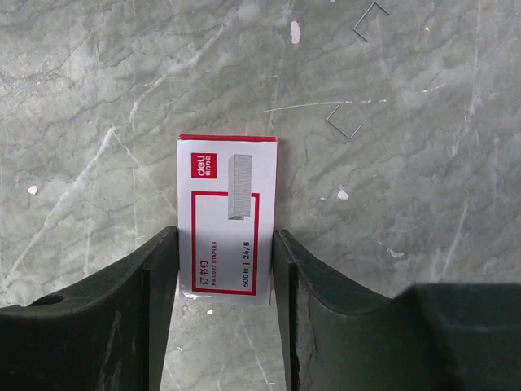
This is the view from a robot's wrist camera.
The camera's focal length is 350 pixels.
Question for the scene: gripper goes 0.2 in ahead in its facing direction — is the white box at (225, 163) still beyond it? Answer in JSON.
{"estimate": true}
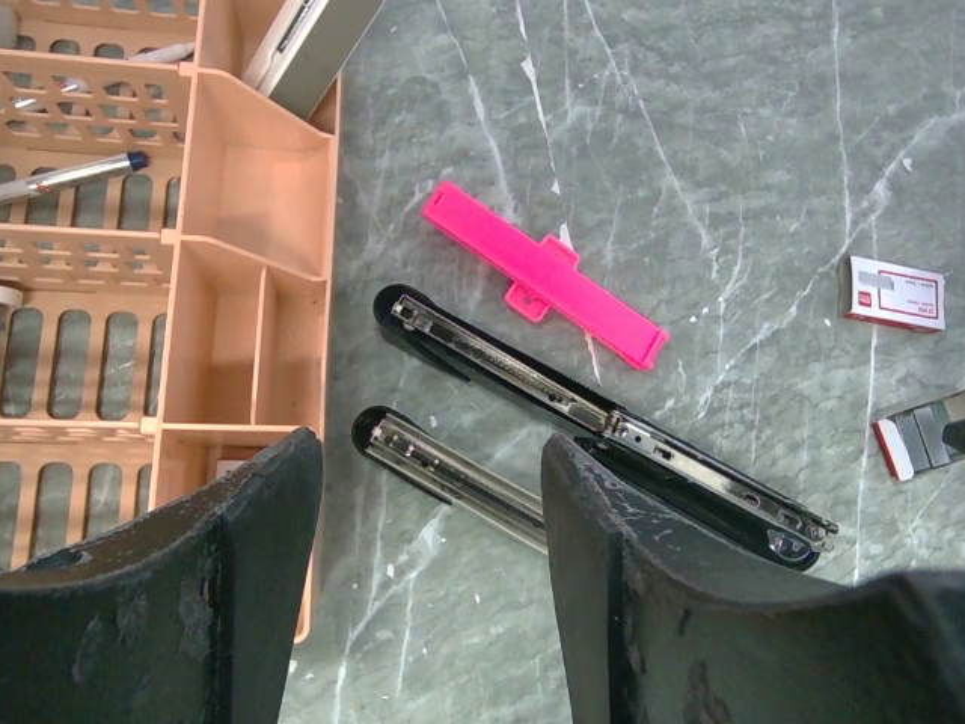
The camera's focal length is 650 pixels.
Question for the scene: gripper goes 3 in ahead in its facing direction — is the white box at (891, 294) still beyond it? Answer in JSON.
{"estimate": true}
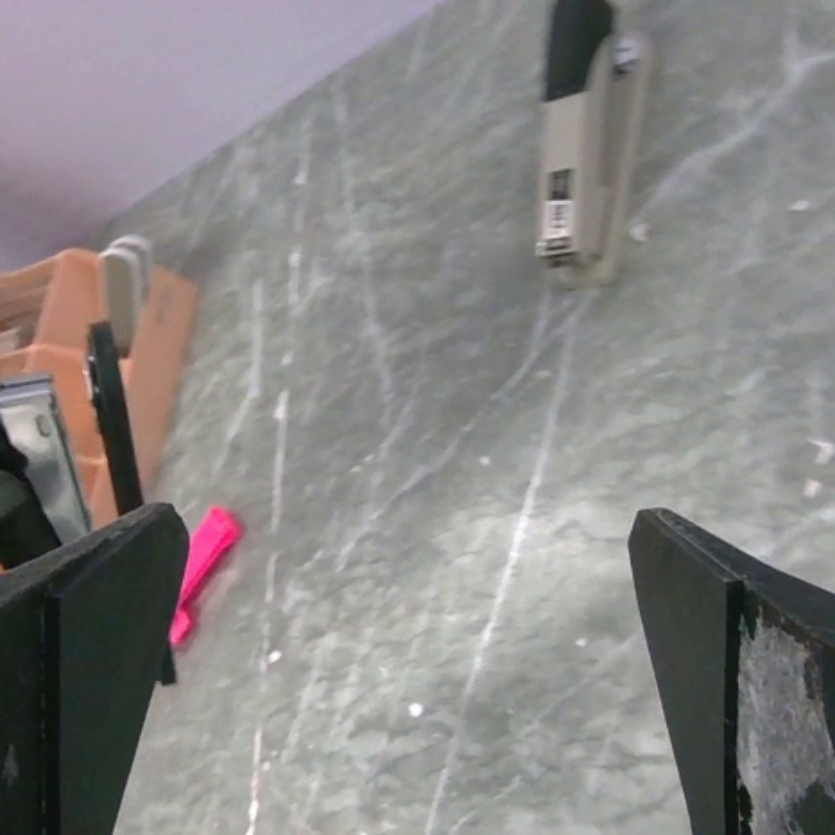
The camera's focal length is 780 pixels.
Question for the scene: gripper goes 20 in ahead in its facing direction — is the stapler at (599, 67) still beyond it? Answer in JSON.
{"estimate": false}
